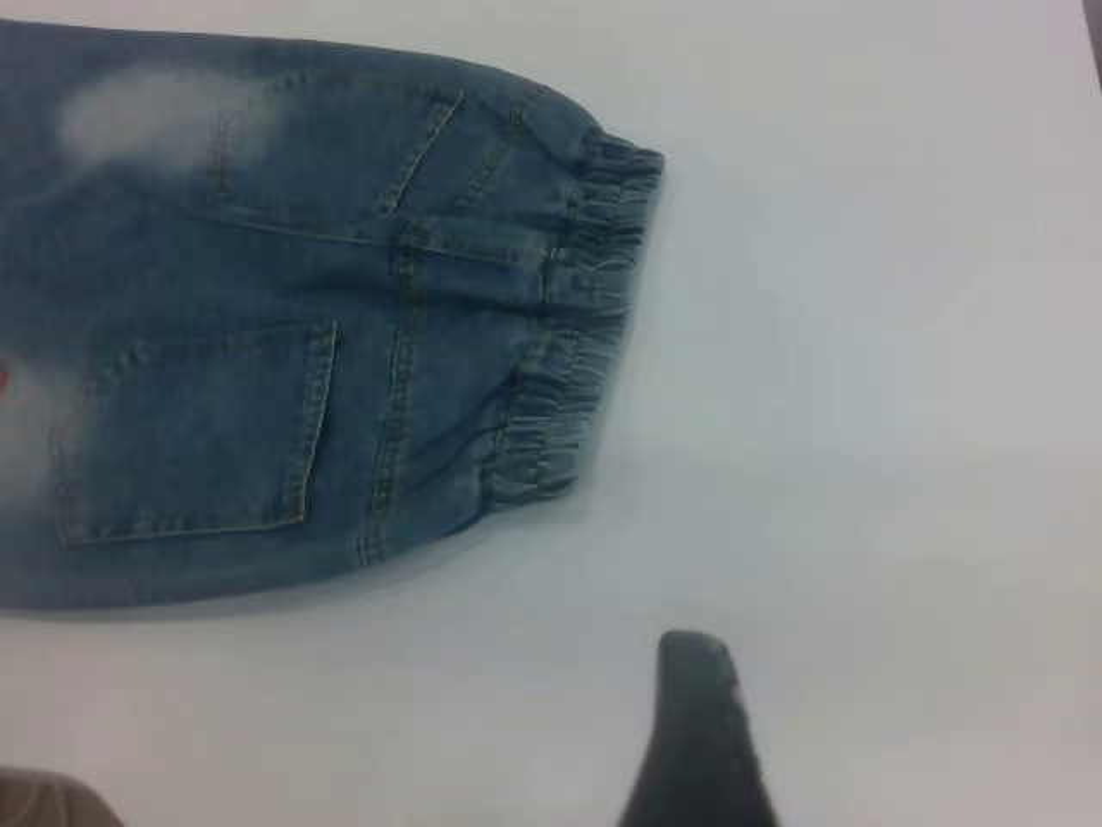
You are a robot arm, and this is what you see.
Can you estimate how wide the back pocket at column 193, row 438 actually is?
A: 20.3 cm
B: 8.9 cm
C: 30.7 cm
D: 13.4 cm
=> D
What's the range from the camera to the back pocket at column 193, row 438?
A: 50.9 cm
B: 490.0 cm
C: 108.3 cm
D: 230.4 cm
=> A
